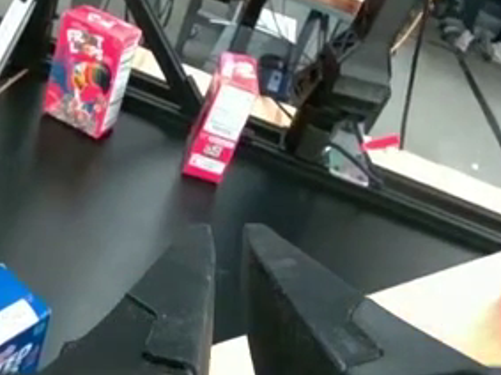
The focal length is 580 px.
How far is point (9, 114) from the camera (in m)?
0.623
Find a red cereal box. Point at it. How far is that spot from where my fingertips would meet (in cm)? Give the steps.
Where the fingertips would meet: at (238, 255), depth ≈ 10.9 cm
Red cereal box: at (232, 92), depth ≈ 56.9 cm
Ahead = object depth − fingertip depth = 56.9 − 10.9 = 46.0 cm
Right of the fingertips ≈ 3.9 cm
Down from the fingertips ≈ -8.2 cm
Distance = √(ahead² + right² + down²) = √(46.0² + 3.9² + (-8.2)²) = 46.9 cm
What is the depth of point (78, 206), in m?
0.537
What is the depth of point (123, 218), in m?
0.541
